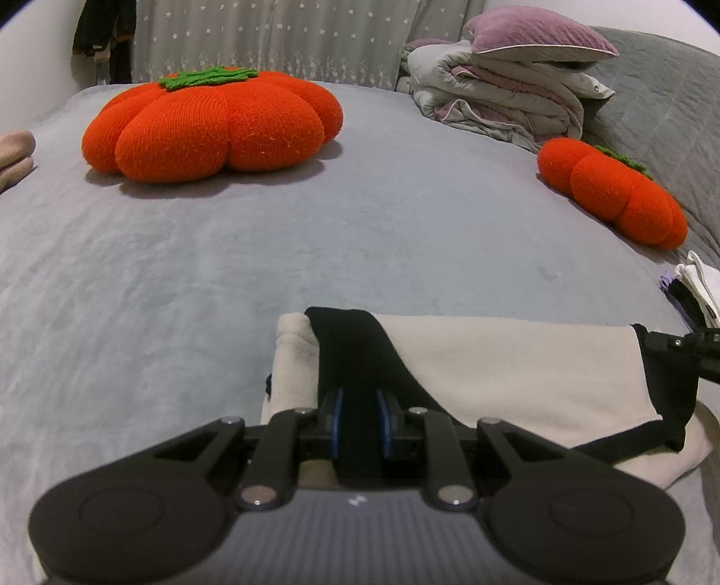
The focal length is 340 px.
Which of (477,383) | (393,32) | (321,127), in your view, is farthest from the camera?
(393,32)

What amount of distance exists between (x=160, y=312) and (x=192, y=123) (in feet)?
0.71

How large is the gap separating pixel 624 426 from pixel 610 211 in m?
0.49

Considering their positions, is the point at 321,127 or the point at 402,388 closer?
the point at 402,388

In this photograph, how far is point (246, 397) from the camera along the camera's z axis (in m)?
0.17

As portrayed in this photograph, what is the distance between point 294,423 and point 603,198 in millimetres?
637

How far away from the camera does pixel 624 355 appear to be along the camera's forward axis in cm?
21.3

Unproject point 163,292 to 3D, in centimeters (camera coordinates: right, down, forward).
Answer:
(-13.6, -1.8, 20.9)

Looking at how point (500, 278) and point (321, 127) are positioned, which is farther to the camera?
point (321, 127)

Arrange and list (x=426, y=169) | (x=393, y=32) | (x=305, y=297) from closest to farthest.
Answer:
(x=305, y=297)
(x=426, y=169)
(x=393, y=32)

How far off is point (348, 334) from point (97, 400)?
14.9 centimetres

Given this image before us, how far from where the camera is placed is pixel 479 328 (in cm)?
20.0

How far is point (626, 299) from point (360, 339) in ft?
1.24

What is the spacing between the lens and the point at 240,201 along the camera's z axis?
30.9 cm

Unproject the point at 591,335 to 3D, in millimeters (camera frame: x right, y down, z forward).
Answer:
(185, 14, 219)

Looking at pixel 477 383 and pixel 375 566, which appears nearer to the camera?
pixel 375 566

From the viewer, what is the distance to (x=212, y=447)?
7.5 centimetres

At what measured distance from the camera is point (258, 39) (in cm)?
153.9

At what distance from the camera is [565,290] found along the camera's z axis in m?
0.30

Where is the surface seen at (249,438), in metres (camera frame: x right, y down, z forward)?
(-0.031, 0.034, 0.089)

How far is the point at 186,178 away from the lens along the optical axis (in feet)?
1.03

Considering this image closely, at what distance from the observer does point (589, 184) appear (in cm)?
46.7

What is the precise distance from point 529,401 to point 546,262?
0.742 feet
